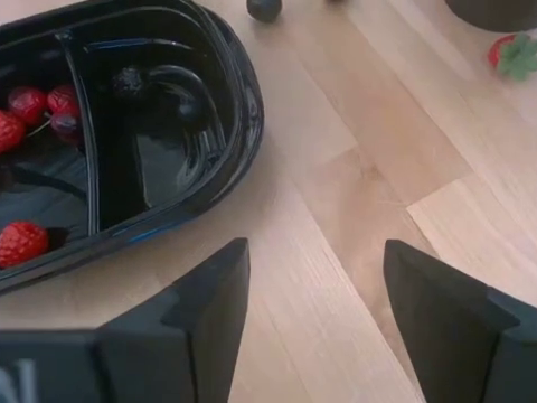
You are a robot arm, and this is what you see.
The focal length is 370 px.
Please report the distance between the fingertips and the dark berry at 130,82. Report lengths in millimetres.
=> 191
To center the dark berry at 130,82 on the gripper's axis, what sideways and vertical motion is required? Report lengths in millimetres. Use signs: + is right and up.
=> -112, 46
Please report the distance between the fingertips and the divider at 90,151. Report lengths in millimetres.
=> 150
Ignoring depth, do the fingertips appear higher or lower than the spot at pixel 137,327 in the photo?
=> higher
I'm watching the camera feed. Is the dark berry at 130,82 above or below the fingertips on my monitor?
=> above
